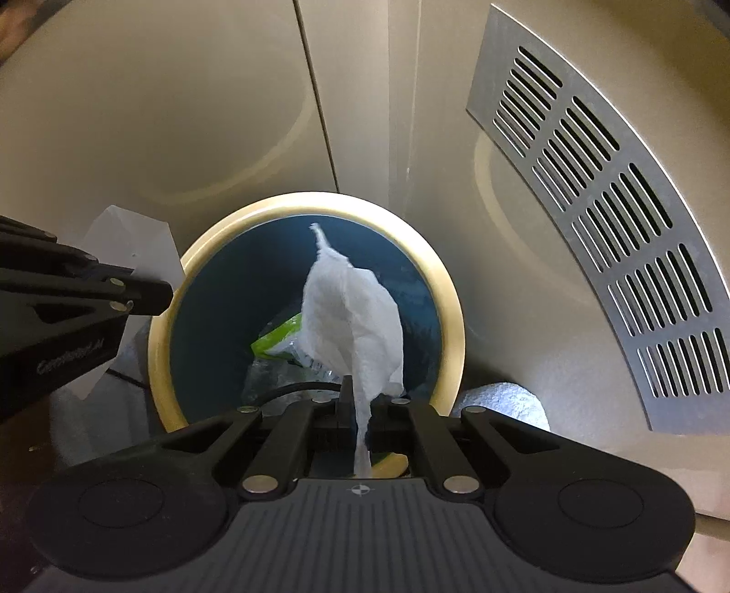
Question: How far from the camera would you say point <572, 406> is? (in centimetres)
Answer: The distance from the camera to point <572, 406> is 23.8cm.

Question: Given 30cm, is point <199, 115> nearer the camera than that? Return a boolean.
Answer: true

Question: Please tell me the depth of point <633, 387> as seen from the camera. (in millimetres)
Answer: The depth of point <633, 387> is 155mm.

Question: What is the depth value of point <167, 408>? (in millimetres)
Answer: The depth of point <167, 408> is 257mm.

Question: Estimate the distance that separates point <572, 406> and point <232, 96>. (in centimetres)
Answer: The segment joining point <572, 406> and point <232, 96> has a length of 37.3cm.

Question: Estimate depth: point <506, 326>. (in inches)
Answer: In camera coordinates, point <506, 326> has a depth of 12.3in.

